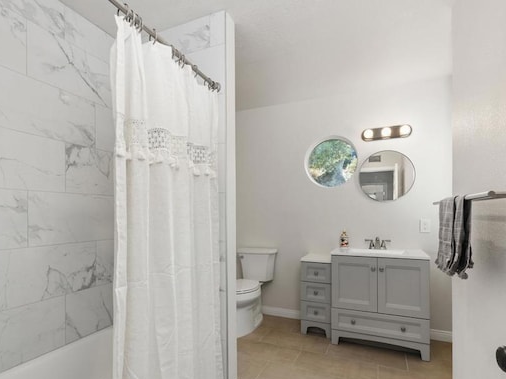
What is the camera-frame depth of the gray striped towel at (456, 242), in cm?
113.4
